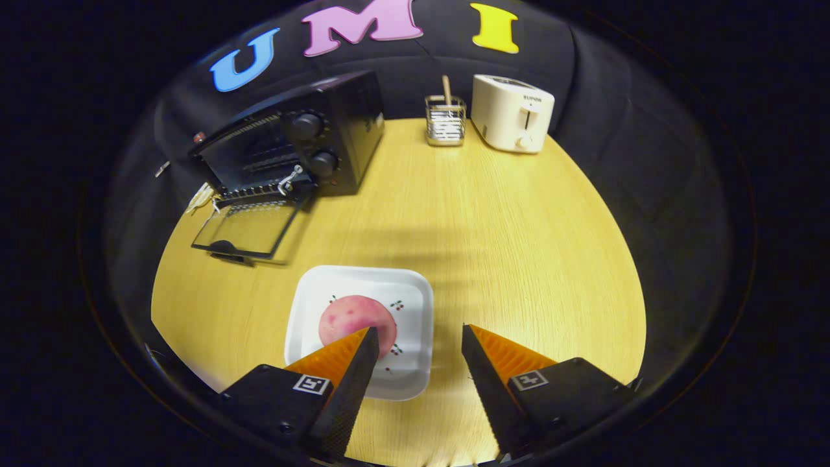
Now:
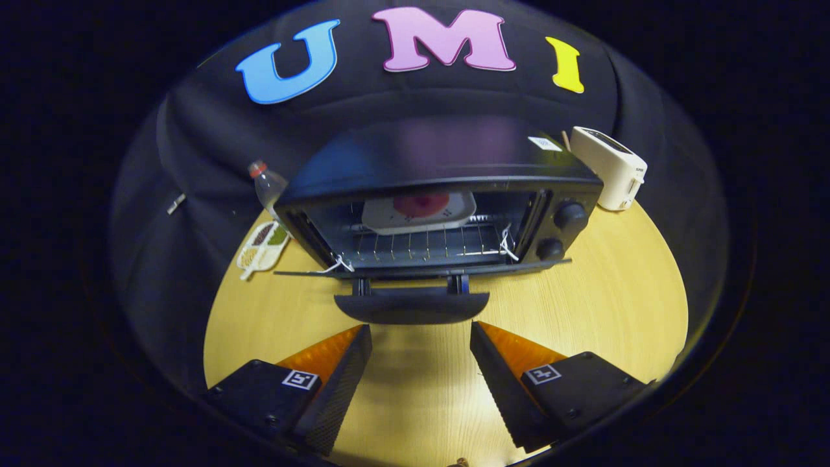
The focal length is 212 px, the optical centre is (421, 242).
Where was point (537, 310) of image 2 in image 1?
[316, 249]
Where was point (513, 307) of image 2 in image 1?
[298, 242]
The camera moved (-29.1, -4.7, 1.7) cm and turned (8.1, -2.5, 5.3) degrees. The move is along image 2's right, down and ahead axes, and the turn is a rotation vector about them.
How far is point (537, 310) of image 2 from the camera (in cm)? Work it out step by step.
Match in image 1: (316, 249)
Lens distortion: too large to triangulate
Depth ≈ 25.0 cm
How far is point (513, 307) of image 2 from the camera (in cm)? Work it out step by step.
Match in image 1: (298, 242)
Lens distortion: too large to triangulate
Depth ≈ 26.1 cm
